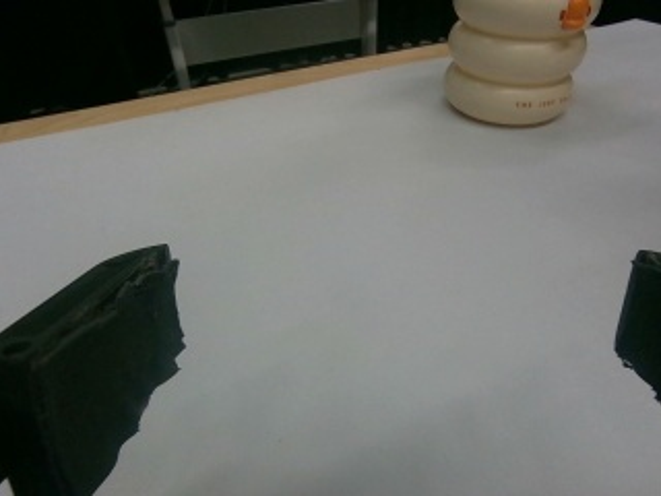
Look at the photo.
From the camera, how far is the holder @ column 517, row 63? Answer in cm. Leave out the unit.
30.9
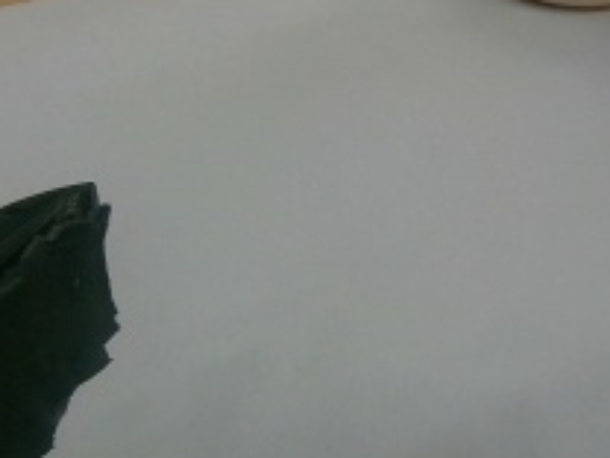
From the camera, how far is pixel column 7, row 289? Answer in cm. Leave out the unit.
6.9
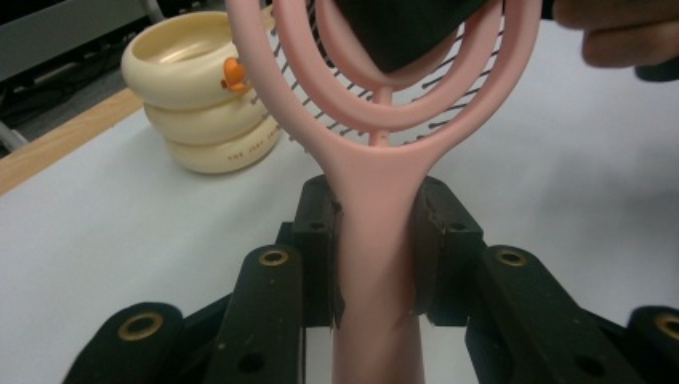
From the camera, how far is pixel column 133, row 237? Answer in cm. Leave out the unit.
25.9
